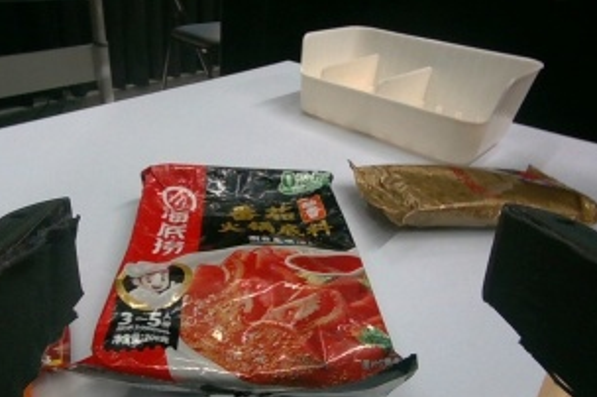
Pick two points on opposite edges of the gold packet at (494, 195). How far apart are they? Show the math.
Actual span: about 17.5 cm
Edges: (361, 194), (587, 196)
Span in the image = sqrt((587 - 361)^2 + (196 - 194)^2) = 226 px
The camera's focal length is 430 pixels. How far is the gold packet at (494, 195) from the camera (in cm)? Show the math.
Distance = focal length * actual span / span in the image = 430 * 17.5 / 226 = 33.3 cm
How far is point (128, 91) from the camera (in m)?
2.46
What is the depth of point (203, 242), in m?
0.27
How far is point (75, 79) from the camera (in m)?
1.80
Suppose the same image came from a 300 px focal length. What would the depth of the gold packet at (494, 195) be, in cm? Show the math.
Distance = focal length * actual span / span in the image = 300 * 17.5 / 226 = 23.2 cm
